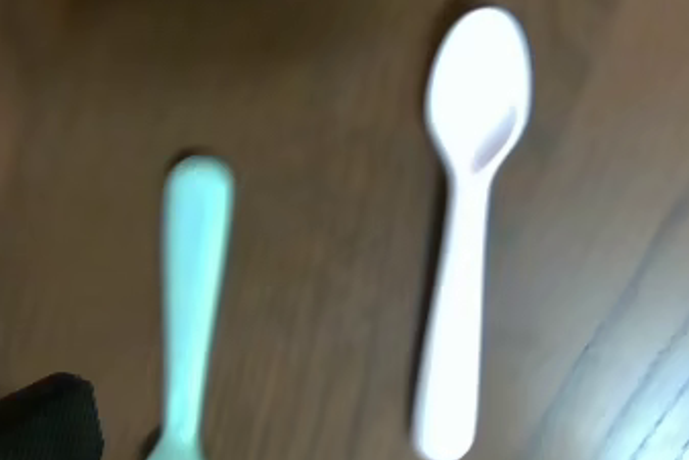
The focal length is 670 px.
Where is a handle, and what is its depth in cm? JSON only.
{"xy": [452, 342], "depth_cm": 23.7}
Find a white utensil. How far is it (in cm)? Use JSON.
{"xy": [479, 86], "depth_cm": 22.6}
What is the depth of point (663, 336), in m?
0.24
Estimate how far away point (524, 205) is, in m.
0.23
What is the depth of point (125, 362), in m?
0.24
